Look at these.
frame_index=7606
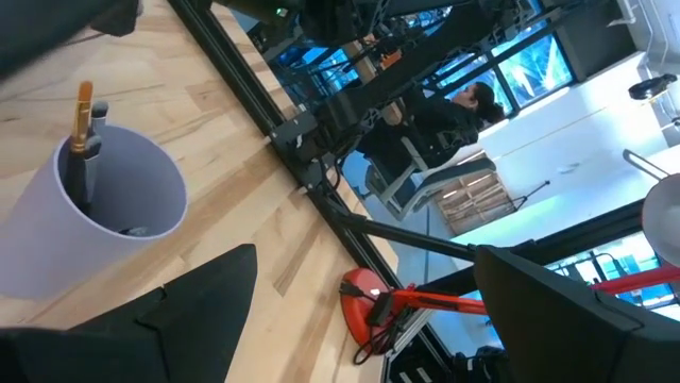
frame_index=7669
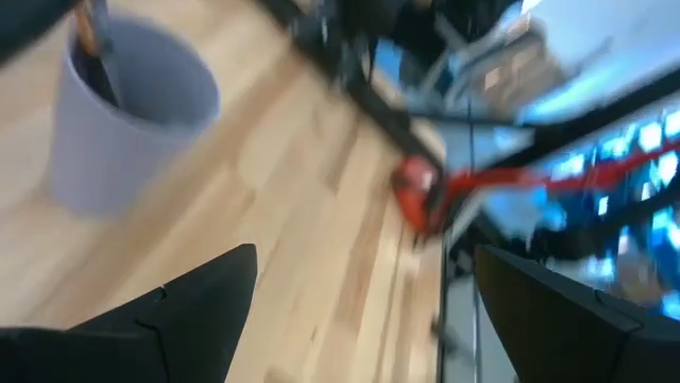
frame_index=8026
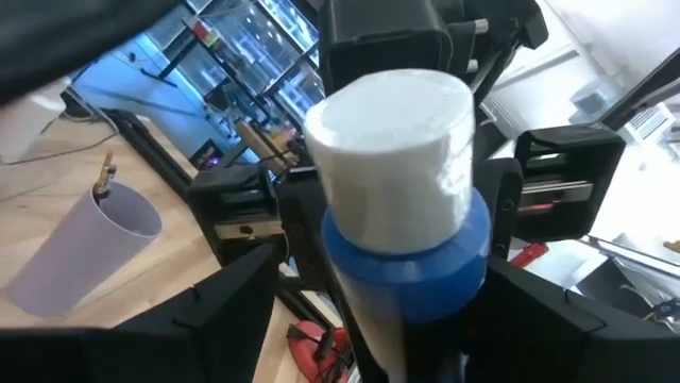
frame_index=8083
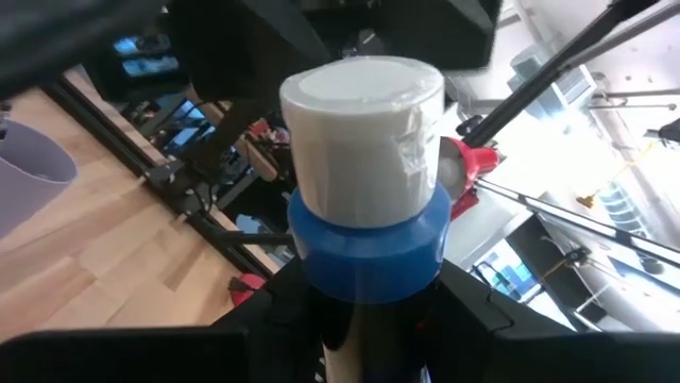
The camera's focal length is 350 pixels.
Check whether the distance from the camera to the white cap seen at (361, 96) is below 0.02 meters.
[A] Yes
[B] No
B
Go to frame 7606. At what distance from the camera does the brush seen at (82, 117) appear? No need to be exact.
0.2 meters
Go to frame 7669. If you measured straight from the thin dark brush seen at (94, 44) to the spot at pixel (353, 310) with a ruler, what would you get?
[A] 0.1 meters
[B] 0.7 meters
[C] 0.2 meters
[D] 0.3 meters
D
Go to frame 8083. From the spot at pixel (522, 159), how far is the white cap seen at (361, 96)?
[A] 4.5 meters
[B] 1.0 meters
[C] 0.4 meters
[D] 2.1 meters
A
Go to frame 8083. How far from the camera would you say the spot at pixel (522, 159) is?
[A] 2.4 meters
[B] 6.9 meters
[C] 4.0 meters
C
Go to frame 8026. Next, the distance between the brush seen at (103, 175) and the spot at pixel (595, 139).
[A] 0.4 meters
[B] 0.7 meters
A
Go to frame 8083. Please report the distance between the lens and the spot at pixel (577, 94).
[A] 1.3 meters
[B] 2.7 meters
B
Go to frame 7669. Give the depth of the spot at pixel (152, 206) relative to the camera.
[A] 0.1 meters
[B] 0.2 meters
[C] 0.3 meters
C
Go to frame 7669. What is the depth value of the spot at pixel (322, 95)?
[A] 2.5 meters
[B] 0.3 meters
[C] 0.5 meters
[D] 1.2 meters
C
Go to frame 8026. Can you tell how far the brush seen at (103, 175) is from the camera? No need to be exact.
0.3 meters
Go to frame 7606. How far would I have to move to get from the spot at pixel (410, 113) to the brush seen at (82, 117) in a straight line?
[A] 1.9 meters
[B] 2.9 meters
A
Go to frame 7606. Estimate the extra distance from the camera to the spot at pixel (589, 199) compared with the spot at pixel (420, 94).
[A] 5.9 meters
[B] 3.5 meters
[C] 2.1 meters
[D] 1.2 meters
C
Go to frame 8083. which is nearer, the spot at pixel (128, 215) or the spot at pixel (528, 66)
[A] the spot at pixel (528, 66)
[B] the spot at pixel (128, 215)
B
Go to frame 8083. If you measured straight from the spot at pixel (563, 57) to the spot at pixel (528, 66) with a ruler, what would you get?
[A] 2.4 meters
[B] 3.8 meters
A
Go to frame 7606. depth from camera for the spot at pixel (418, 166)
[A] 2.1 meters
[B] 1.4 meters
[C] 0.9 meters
A
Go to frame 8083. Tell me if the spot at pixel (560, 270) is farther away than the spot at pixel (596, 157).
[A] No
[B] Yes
B
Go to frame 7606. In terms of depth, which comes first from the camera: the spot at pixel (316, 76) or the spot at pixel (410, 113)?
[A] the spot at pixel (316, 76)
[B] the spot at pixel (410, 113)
B
